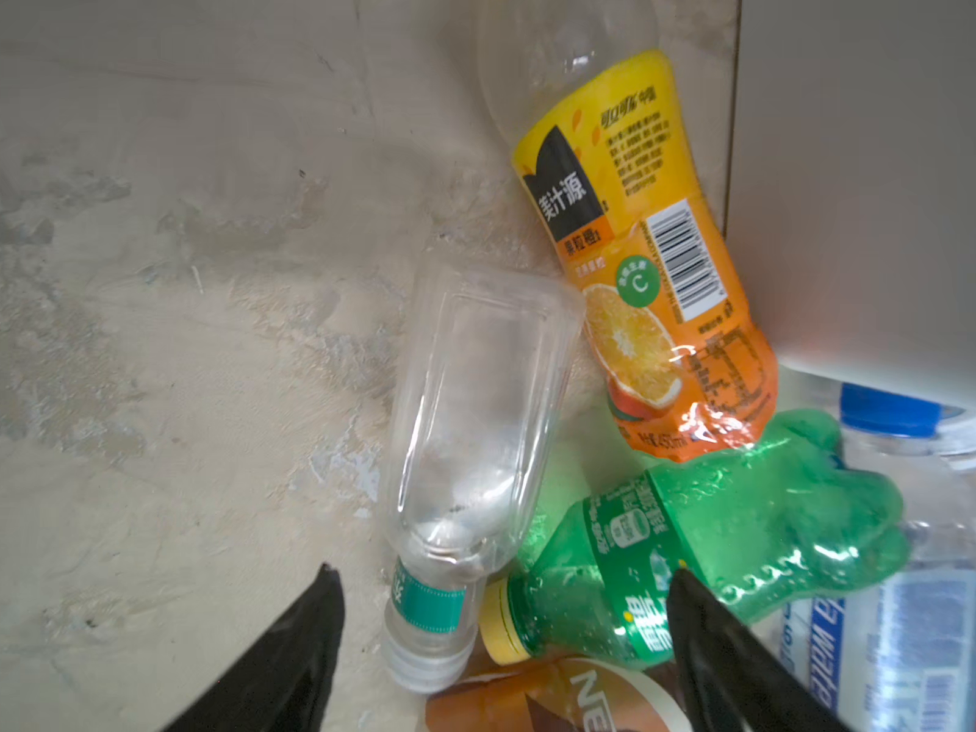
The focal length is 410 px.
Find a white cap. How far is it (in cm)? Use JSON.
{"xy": [424, 674], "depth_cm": 16.6}
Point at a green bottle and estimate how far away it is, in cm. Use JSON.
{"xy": [781, 527], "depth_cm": 13.7}
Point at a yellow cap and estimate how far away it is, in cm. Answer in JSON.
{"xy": [501, 638], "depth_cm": 17.4}
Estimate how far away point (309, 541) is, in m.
0.20
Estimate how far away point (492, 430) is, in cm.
13.6
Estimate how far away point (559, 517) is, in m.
0.21
